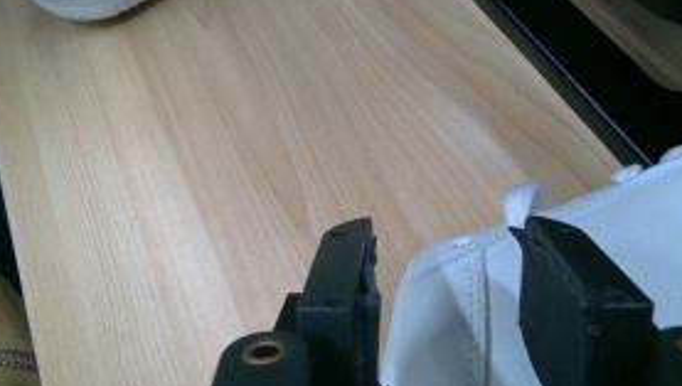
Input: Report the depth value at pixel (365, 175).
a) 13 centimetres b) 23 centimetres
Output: b
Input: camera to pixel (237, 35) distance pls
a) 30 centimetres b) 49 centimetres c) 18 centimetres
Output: a
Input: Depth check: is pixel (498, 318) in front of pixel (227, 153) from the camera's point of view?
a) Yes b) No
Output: a
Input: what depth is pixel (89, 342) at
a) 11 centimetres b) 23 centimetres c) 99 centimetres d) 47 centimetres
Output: b
